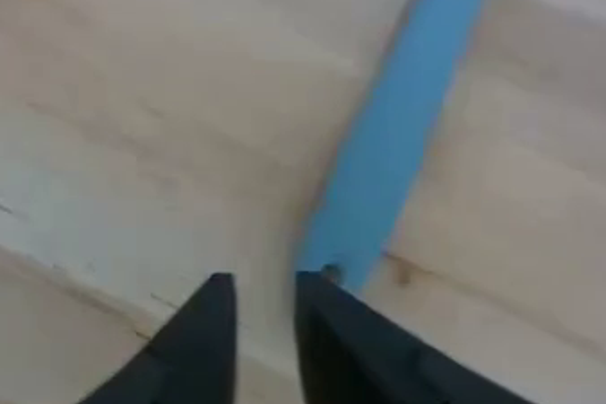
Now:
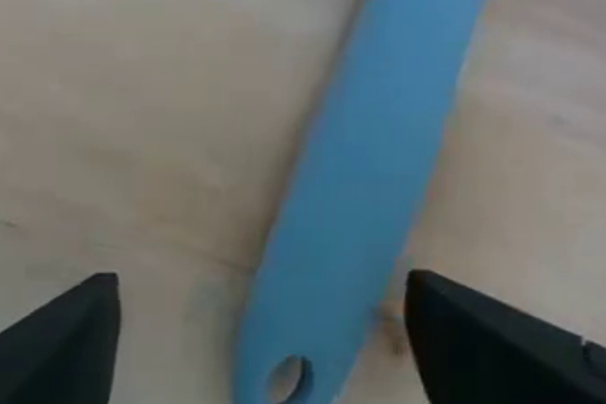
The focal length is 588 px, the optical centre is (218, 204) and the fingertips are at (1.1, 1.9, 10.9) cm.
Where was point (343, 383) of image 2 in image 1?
[361, 285]
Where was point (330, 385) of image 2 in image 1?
[353, 283]
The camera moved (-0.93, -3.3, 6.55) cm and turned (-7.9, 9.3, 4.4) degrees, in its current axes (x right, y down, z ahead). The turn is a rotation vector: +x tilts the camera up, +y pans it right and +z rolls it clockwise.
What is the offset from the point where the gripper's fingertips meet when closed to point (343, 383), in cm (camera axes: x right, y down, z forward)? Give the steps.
Match in image 1: (361, 285)
Lens distortion: small
Corrected for the turn = (361, 285) rotated by (7.9, -9.3, -4.4) degrees = (265, 195)
Shift in y = 195 - 383 = -188 px
Pixels from centre = 195 - 204 = -9 px
Depth = (focal length · move down - pixels from centre · move ahead) / shift = (588 · (-3.3) - (-9) · 6.55) / (-188) = (-1940.4 - (-58.95)) / (-188) = -1881.45 / (-188) = 10.0 cm
Right of the camera = (x - centre x) · depth / focal length = (343 - 218) · 10.0 / 588 = 2.1 cm
Down from the camera = (y - centre y) · depth / focal length = (383 - 204) · 10.0 / 588 = 3.0 cm
Offset = (right, down, depth) - fingertips = (2.1, 3.0, 10.0) - (1.1, 1.9, 10.9) = (1.0, 1.1, -0.9) cm
Is that point where the fingertips would close? yes
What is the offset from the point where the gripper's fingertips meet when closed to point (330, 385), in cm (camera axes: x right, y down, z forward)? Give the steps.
Match in image 1: (353, 283)
Lens distortion: small
Corrected for the turn = (353, 283) rotated by (7.9, -9.3, -4.4) degrees = (257, 194)
Shift in y = 194 - 385 = -191 px
Pixels from centre = 194 - 204 = -10 px
Depth = (focal length · move down - pixels from centre · move ahead) / shift = (588 · (-3.3) - (-10) · 6.55) / (-191) = (-1940.4 - (-65.5)) / (-191) = -1874.9 / (-191) = 9.8 cm
Right of the camera = (x - centre x) · depth / focal length = (330 - 218) · 9.8 / 588 = 1.9 cm
Down from the camera = (y - centre y) · depth / focal length = (385 - 204) · 9.8 / 588 = 3.0 cm
Offset = (right, down, depth) - fingertips = (1.9, 3.0, 9.8) - (1.1, 1.9, 10.9) = (0.8, 1.1, -1.1) cm
Is that point where the fingertips would close? yes
